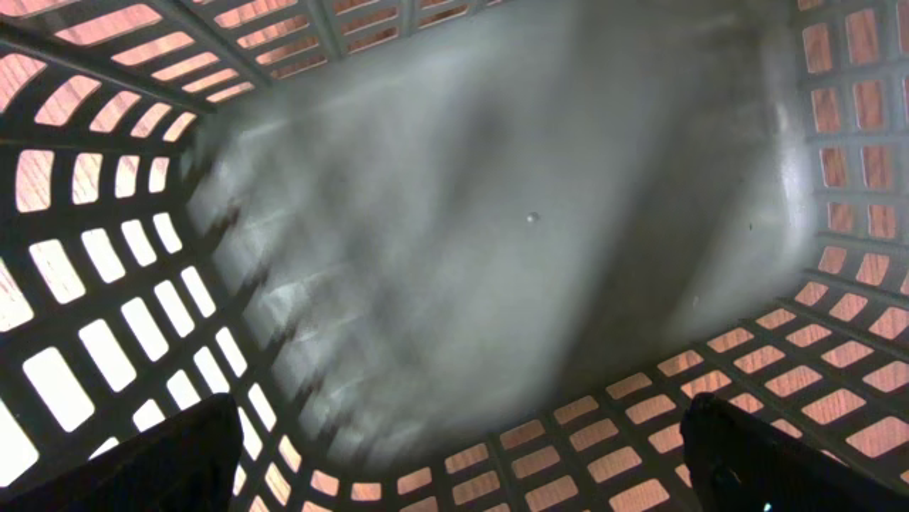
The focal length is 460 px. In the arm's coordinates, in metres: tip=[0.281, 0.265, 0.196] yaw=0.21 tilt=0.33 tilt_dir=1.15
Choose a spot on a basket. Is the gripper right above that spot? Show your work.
Basket: pixel (131, 339)
Going straight down, the gripper lands at: (395, 256)
Error right in the image ≈ -0.105 m
Error up in the image ≈ -0.013 m
Image right, in the arm's axes = (cos(yaw), sin(yaw)) = (cos(0.21), sin(0.21)) = (0.978, 0.208)
Image up, in the arm's axes = (-sin(yaw), cos(yaw)) = (-0.208, 0.978)
Move = error right × image right + error up × image up = -0.105 × (0.978, 0.208) + (-0.013) × (-0.208, 0.978) = (-0.100, -0.035) m
New position = tip + move = (0.281, 0.265) + (-0.100, -0.035) = (0.181, 0.230) m
Length of the move = √((-0.100)² + (-0.035)²) = 0.106 m
Lined up (within 0.02 m)? 0.106 ≥ 0.02, so no
